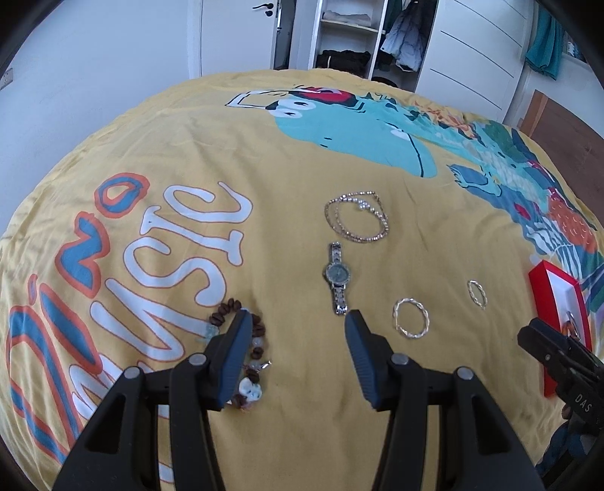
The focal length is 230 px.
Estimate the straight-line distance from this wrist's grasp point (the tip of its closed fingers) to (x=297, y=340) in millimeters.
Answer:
45

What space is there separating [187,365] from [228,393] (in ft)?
0.058

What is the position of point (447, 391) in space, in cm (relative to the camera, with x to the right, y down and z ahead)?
(5.3, 4.9, 6.0)

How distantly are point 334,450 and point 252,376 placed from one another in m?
0.078

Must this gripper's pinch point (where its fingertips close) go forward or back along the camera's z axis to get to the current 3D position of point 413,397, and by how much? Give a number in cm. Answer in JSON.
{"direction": "back", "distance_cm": 7.5}

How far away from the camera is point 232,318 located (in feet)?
0.546

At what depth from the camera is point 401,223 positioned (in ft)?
0.817

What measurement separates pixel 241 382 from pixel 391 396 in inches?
4.24

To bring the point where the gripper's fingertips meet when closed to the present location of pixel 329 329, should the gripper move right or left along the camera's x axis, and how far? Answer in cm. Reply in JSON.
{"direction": "right", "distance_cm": 2.4}

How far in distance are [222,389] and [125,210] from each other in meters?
0.247

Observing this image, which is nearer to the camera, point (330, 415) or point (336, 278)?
point (330, 415)

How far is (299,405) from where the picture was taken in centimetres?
13.3

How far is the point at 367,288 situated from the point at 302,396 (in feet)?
0.355

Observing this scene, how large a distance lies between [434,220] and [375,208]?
84mm

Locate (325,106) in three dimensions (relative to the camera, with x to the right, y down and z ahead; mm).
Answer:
(64, -353, 470)

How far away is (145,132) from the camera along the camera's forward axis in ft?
1.098

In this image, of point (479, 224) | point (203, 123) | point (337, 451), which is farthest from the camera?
point (203, 123)

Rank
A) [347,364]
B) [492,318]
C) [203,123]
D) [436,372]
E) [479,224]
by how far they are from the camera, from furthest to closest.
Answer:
[203,123] → [479,224] → [492,318] → [347,364] → [436,372]

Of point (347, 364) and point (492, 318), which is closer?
point (347, 364)

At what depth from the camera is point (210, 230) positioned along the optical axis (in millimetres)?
212

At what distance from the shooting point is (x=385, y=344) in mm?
86

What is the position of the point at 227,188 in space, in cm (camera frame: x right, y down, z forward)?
(-8.1, -7.5, 24.7)

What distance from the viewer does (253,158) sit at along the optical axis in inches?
11.48

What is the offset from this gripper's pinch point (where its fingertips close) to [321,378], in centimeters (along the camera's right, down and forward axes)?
(1.6, 5.3, 1.7)

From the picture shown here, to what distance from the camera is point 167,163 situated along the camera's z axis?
0.881 feet

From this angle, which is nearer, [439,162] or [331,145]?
[331,145]

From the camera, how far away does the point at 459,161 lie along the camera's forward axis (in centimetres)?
40.0
